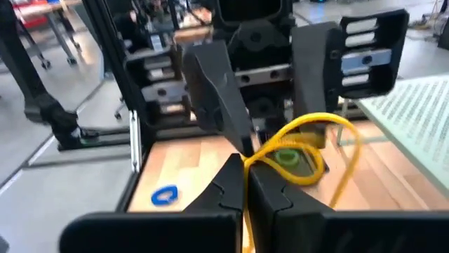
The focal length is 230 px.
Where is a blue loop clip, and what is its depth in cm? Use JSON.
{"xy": [170, 189], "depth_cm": 50.3}
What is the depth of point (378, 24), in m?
0.15
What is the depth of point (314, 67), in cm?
12.0
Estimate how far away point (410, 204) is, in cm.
40.6
